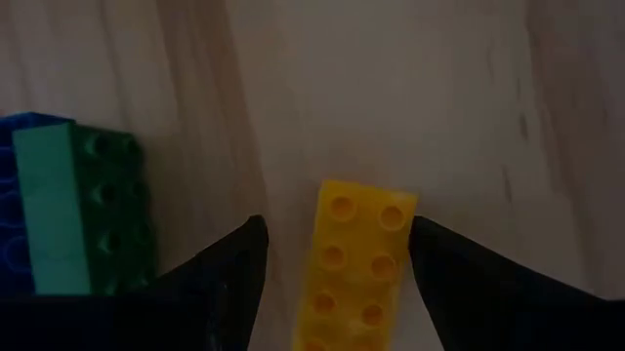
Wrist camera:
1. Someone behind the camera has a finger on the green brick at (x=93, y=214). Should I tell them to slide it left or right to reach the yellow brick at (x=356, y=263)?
right
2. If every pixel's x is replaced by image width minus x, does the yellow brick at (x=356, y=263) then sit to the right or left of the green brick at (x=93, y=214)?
left
